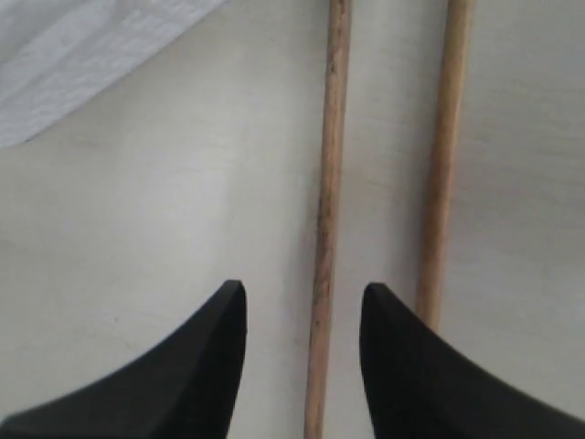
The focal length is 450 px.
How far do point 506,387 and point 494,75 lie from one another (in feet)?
0.330

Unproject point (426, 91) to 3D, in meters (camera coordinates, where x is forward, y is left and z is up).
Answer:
(0.143, -0.043, 0.035)

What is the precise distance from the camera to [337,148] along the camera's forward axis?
0.492ft

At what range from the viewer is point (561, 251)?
0.488 ft

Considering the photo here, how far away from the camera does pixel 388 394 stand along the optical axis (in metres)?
0.092

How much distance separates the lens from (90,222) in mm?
166

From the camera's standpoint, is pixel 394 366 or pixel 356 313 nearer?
pixel 394 366

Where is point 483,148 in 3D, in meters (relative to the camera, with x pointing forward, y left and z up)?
(0.145, -0.061, 0.017)

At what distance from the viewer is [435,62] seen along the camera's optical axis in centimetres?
14.1

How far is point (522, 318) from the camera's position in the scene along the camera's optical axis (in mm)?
155

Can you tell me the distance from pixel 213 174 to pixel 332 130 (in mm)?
44

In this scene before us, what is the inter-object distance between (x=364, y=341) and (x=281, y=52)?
0.301 feet

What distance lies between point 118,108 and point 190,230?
0.049 metres

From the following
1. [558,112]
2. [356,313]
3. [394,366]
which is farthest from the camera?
[356,313]

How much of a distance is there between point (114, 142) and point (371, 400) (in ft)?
0.385

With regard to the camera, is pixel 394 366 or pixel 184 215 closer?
pixel 394 366

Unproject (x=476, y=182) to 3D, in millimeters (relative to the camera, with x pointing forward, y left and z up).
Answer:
(147, -60, 6)

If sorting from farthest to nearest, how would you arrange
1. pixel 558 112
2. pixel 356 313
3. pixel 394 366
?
pixel 356 313 → pixel 558 112 → pixel 394 366

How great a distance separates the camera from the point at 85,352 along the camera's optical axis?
179 millimetres

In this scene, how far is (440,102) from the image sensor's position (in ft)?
0.470

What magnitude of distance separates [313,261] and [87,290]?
8.7cm

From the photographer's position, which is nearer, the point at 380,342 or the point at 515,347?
the point at 380,342

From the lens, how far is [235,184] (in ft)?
0.514
